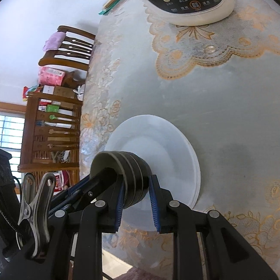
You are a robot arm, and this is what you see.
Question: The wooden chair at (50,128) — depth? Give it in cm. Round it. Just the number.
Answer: 55

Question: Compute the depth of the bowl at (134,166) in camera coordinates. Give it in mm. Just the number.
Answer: 120

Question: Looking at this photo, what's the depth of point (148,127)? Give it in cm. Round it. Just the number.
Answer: 16

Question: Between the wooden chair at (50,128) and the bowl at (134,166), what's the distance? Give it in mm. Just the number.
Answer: 621

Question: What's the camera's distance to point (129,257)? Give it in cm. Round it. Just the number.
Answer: 18

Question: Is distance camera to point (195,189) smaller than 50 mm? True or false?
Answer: False.

